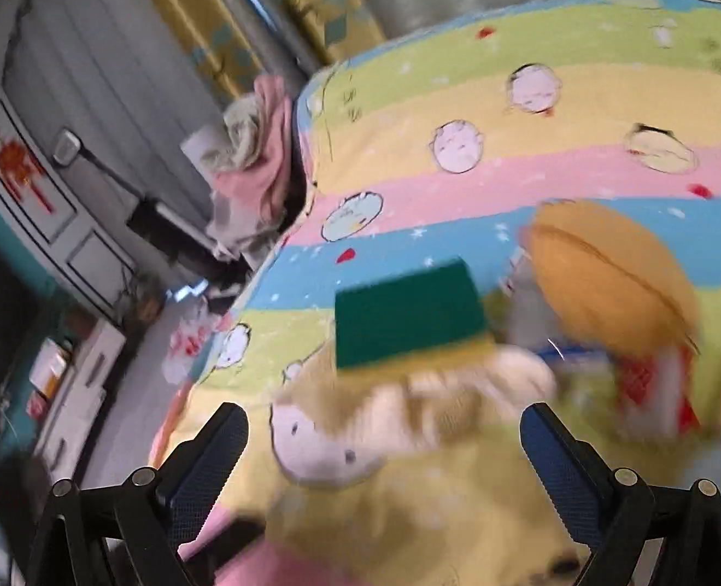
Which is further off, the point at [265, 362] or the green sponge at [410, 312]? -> point at [265, 362]
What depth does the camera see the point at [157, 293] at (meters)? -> 1.949
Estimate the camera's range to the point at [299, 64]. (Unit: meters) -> 0.788
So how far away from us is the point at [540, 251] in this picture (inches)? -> 6.3
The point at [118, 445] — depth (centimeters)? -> 123.6
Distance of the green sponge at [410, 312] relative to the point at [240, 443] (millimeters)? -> 124
